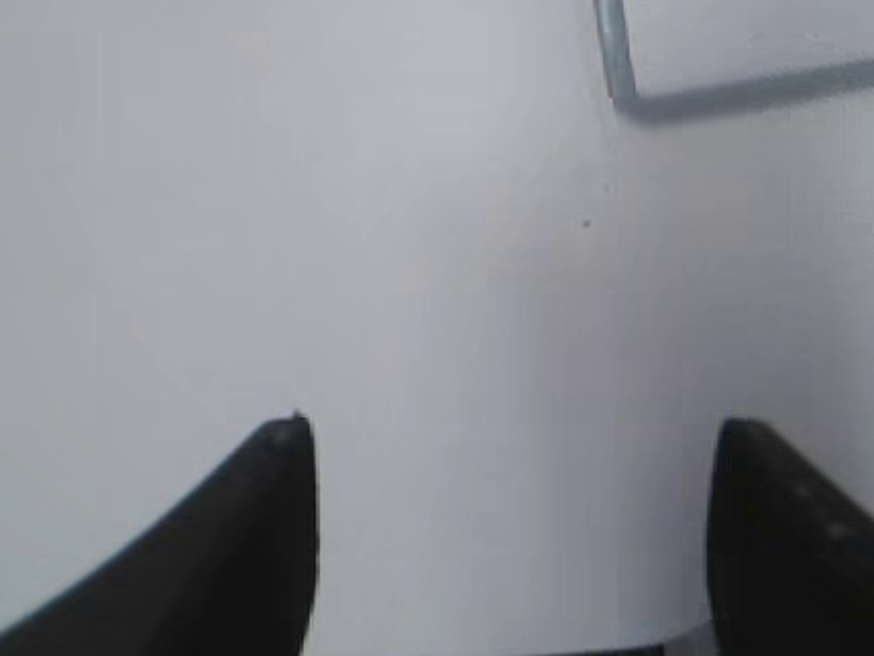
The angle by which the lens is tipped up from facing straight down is 16°.
